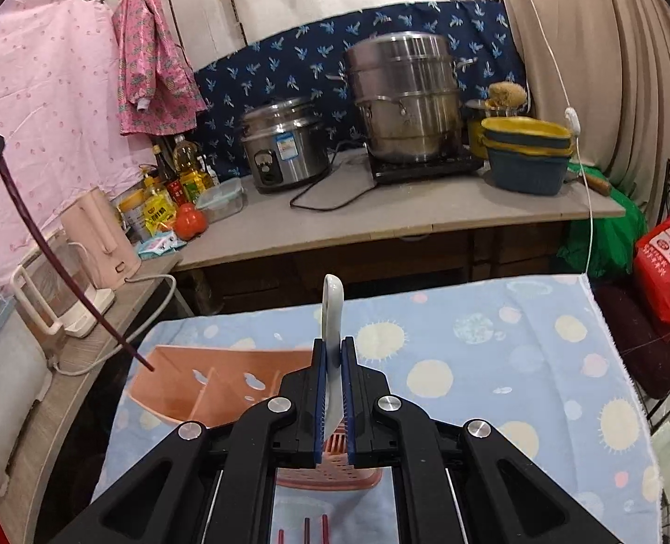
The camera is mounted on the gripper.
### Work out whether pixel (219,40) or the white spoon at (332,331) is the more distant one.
pixel (219,40)

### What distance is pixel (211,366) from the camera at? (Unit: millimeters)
215

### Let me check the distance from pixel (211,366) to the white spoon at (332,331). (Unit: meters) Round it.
0.15

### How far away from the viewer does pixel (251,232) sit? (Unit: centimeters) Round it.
65

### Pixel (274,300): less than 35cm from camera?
No.

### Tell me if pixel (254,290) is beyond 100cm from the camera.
No.

